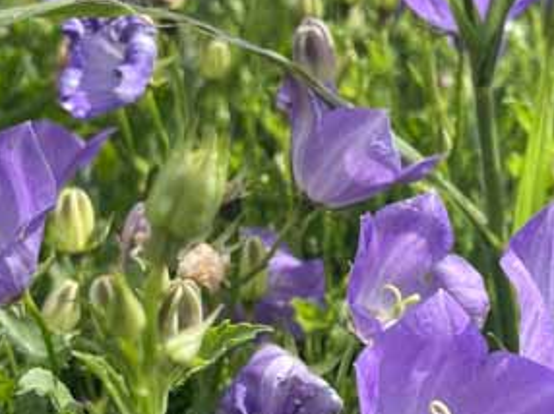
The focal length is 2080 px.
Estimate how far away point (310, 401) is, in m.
0.396
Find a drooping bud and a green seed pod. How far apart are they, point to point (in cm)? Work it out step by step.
Drooping bud: at (188, 190), depth ≈ 29.9 cm
Green seed pod: at (72, 221), depth ≈ 40.1 cm
Offset across the image ≈ 3.1 cm
Depth offset = 40.1 - 29.9 = 10.2 cm
Total distance = √(offset across the image² + depth offset²) = √(3.1² + 10.2²) = 10.7 cm
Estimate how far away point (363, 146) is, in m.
0.413
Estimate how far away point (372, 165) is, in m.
0.414
